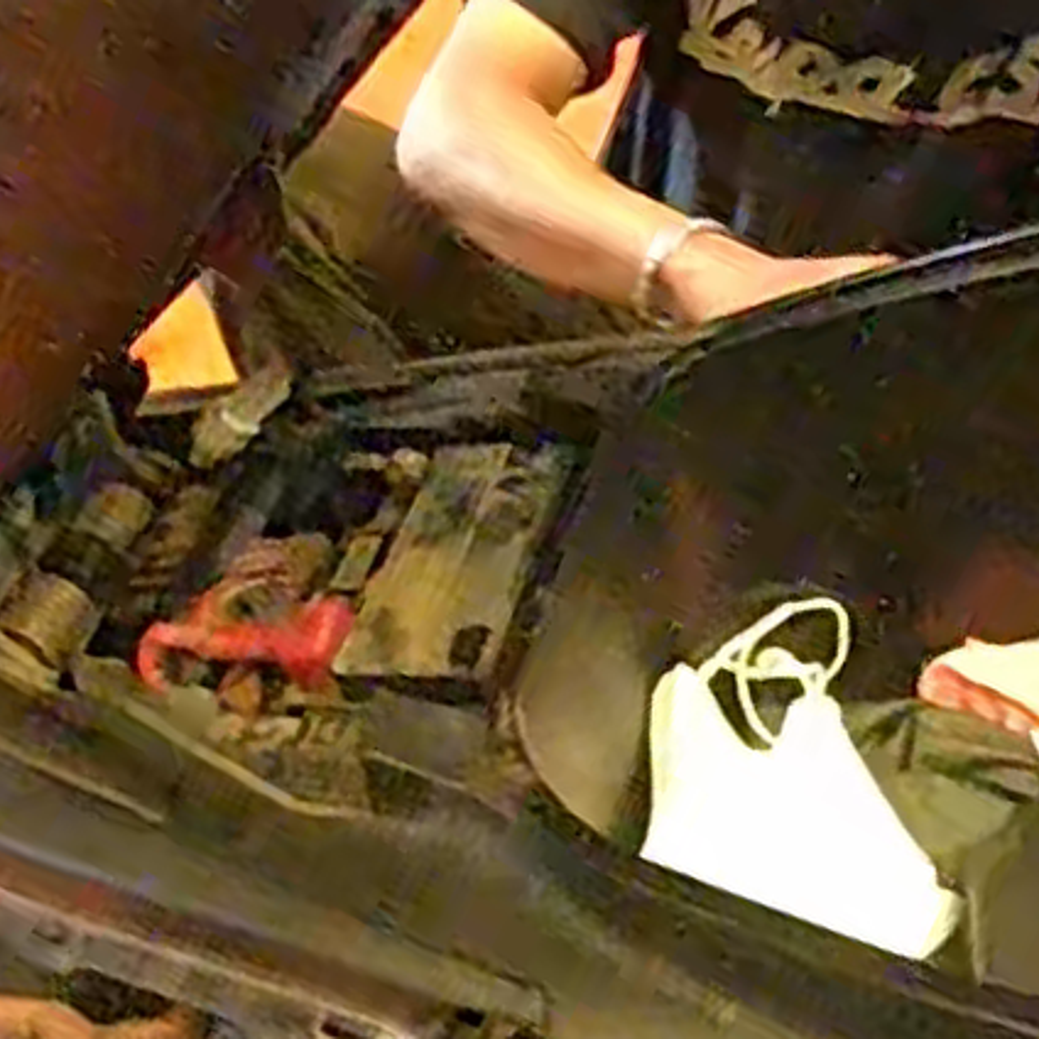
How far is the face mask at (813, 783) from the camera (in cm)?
54.2
